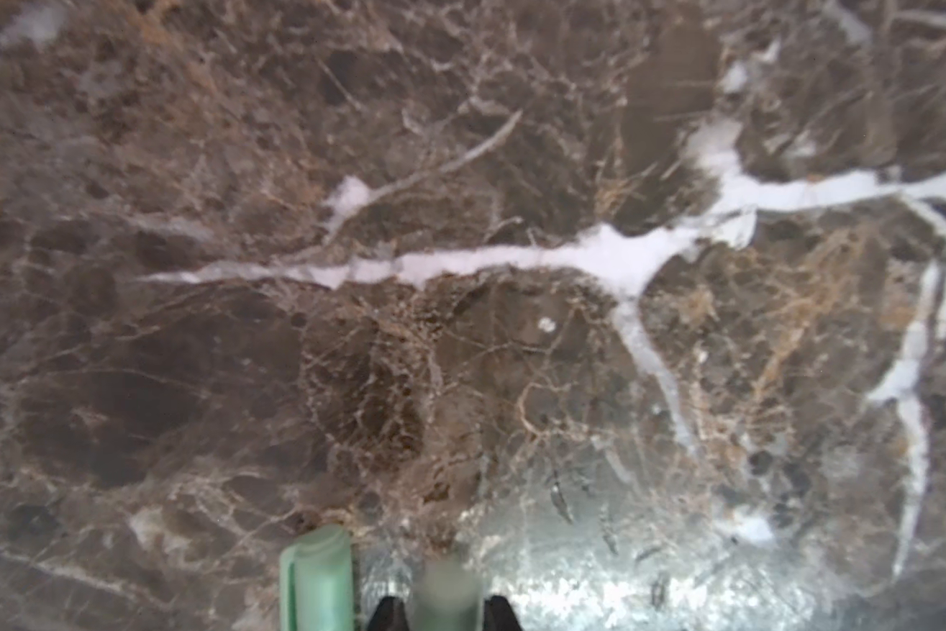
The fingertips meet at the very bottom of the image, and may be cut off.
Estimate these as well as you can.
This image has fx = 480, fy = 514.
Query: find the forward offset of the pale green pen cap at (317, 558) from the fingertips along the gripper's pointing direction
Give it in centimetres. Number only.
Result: 1.1
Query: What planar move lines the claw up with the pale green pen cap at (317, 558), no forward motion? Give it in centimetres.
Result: left: 2.7, up: 0.3
